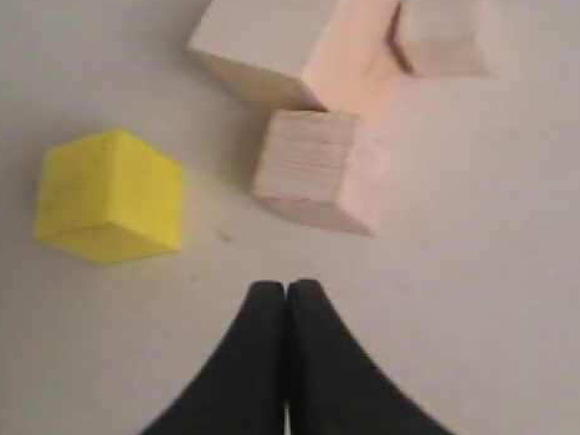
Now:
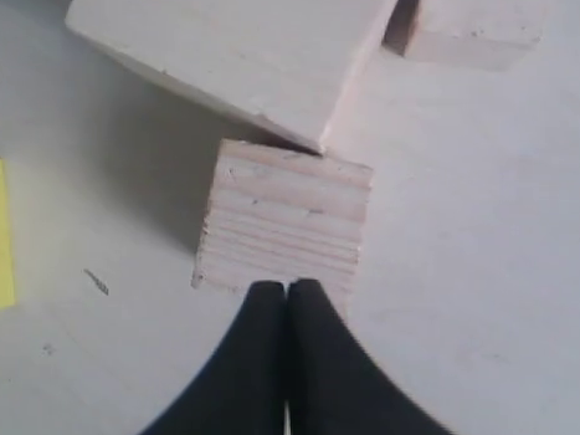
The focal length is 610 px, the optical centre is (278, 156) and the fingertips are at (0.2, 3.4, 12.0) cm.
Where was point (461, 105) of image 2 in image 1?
[460, 105]
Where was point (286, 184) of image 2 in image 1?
[307, 129]
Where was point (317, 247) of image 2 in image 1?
[323, 163]
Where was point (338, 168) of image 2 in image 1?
[338, 116]
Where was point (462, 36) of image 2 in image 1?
[424, 41]
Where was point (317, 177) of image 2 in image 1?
[325, 122]
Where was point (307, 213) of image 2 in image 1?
[320, 143]
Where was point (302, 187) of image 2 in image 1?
[316, 129]
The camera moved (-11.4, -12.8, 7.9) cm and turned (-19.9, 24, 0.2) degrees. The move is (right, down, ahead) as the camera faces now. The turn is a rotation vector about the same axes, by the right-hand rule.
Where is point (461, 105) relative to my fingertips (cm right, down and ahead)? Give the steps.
Match in image 1: (460, 105)
Lens distortion: small
Corrected for the turn = (460, 105) rotated by (19.9, -24, -0.2) degrees = (200, -121)
Disparity in x = 200 - 461 = -261 px
Pixels from centre = 200 - 278 = -78 px
Depth = (focal length * move right - pixels from centre * move ahead) / disparity = (610 * (-11.4) - (-78) * 7.9) / (-261) = (-6954 - (-616.2)) / (-261) = -6337.8 / (-261) = 24.3 cm
Right of the camera = (x - centre x) * depth / focal length = (461 - 278) * 24.3 / 610 = 7.3 cm
Down from the camera = (y - centre y) * depth / focal length = (105 - 156) * 24.3 / 610 = -2.0 cm
From the fingertips = (right, down, depth) - fingertips = (7.3, -2.0, 24.3) - (0.2, 3.4, 12.0) = (7.1, -5.4, 12.3) cm
Is that point where the fingertips would close? no
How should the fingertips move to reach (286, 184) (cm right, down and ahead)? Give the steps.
Match in image 1: (307, 129)
Lens distortion: small
Corrected for the turn = (307, 129) rotated by (19.9, -24, -0.2) degrees = (28, -110)
Disparity in y = -110 - 184 = -294 px
Pixels from centre = -110 - 156 = -266 px
Depth = (focal length * move down - pixels from centre * move ahead) / disparity = (610 * (-12.8) - (-266) * 7.9) / (-294) = (-7808 - (-2101.4)) / (-294) = -5706.6 / (-294) = 19.4 cm
Right of the camera = (x - centre x) * depth / focal length = (286 - 278) * 19.4 / 610 = 0.3 cm
Down from the camera = (y - centre y) * depth / focal length = (184 - 156) * 19.4 / 610 = 0.9 cm
From the fingertips = (right, down, depth) - fingertips = (0.3, 0.9, 19.4) - (0.2, 3.4, 12.0) = (0.1, -2.5, 7.4) cm
Is that point where the fingertips would close? no
